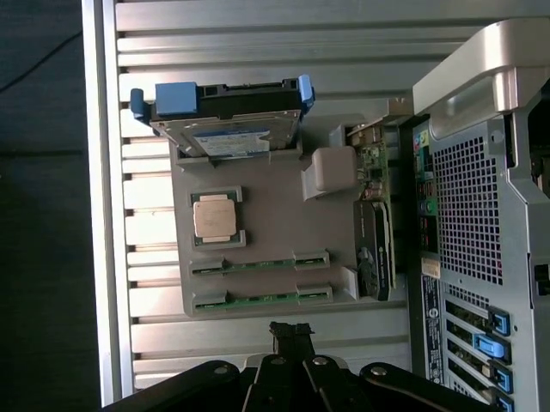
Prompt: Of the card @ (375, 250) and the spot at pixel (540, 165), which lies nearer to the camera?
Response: the card @ (375, 250)

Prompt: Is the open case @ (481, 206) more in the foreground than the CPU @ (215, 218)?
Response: yes

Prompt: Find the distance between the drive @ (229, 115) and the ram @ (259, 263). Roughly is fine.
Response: 18 cm

